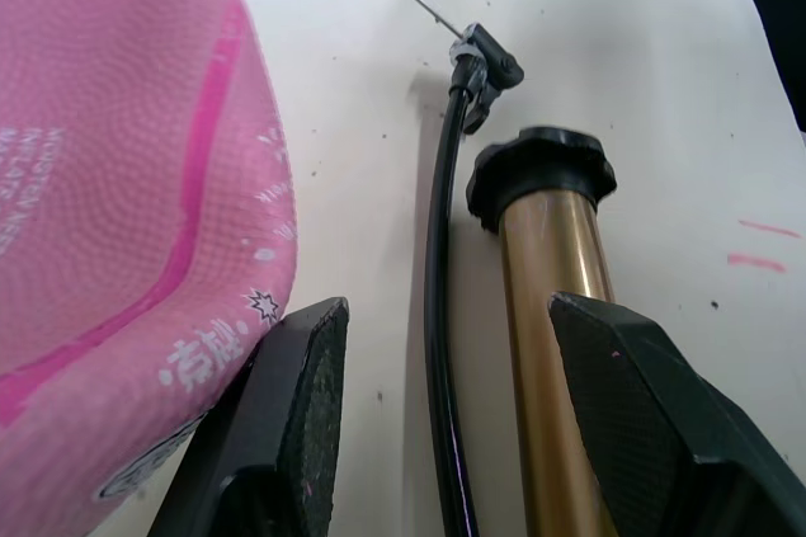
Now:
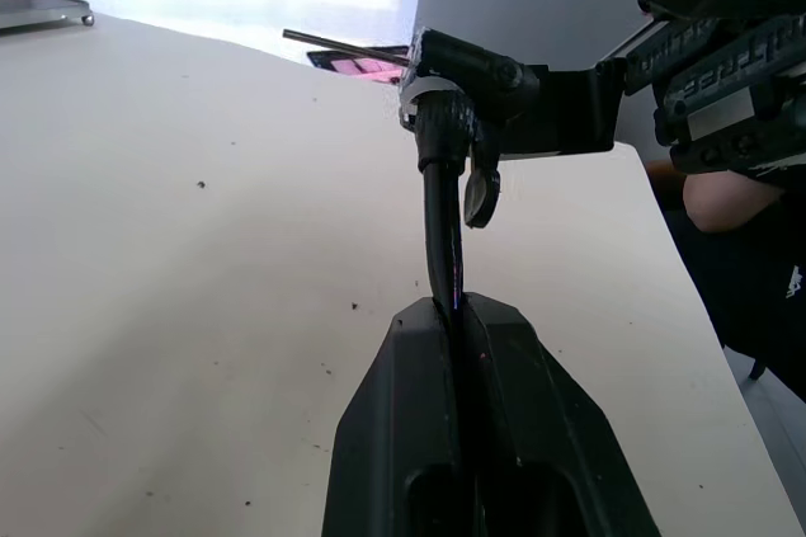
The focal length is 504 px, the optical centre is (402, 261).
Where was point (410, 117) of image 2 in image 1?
on the gripper
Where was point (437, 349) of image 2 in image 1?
on the gripper
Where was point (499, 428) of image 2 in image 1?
on the gripper
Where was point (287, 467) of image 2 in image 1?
[407, 110]
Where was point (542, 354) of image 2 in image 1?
on the gripper
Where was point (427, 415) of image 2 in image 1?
on the gripper
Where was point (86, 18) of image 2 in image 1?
out of view
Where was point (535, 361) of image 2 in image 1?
on the gripper
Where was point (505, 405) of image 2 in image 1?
on the gripper
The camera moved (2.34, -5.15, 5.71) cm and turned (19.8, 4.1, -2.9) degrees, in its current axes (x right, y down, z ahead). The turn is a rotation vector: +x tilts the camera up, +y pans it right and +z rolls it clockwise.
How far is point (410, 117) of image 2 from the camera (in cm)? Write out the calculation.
Match in image 1: it moves with the camera, so can't triangulate
Estimated depth ≈ 11.2 cm
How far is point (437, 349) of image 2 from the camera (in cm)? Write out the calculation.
Match in image 1: it moves with the camera, so can't triangulate
Estimated depth ≈ 7.4 cm
